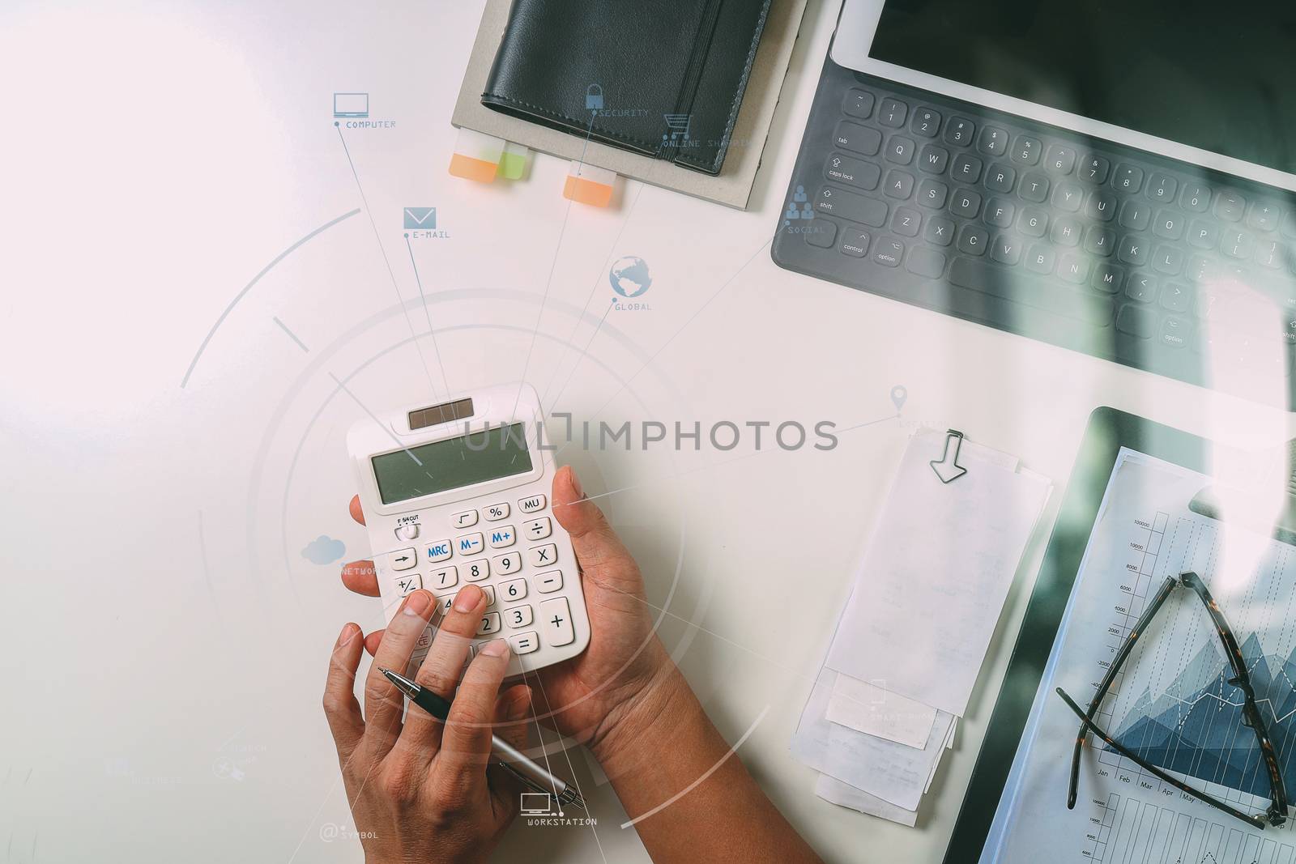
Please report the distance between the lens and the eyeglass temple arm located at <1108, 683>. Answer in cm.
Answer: about 54.9 centimetres
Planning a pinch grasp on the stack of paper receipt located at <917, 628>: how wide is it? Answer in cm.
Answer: about 7.9 centimetres
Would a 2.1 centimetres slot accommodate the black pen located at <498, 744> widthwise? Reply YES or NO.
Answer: YES
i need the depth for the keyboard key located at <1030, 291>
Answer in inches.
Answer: about 22.0 inches
